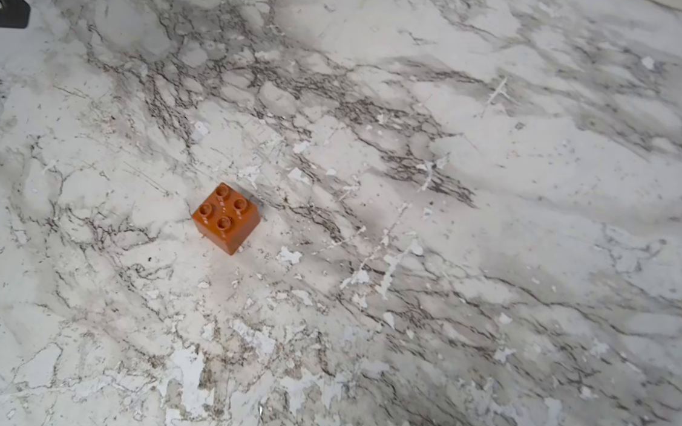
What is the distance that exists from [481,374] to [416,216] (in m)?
0.098

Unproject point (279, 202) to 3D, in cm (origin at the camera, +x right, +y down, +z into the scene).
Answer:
(-4.5, -0.7, 28.6)

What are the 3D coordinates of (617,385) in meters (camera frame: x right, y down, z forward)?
(0.144, 0.087, 0.243)

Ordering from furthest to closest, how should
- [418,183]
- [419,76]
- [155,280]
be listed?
[419,76] → [418,183] → [155,280]

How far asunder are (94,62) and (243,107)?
155mm

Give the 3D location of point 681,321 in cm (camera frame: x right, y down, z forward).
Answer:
(18.6, 5.8, 26.2)

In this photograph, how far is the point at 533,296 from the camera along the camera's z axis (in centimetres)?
26.3

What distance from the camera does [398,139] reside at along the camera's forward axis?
0.316 m

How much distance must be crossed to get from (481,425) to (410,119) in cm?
19.8

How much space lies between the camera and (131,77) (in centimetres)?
33.8

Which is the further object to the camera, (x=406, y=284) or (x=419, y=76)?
(x=419, y=76)

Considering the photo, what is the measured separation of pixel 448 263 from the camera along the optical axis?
27.1cm

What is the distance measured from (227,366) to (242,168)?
13.5 cm

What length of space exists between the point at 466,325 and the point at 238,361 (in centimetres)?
13.6

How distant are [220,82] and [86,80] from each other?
123 mm

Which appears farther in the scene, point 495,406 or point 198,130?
point 198,130

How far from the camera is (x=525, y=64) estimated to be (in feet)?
1.169

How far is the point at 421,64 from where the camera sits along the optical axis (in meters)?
0.355

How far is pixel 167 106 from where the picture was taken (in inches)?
12.75

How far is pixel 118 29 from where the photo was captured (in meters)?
0.366

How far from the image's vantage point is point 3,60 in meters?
0.344

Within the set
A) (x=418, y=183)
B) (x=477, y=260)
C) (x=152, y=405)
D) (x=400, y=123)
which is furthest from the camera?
(x=400, y=123)

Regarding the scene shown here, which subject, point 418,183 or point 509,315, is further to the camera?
point 418,183
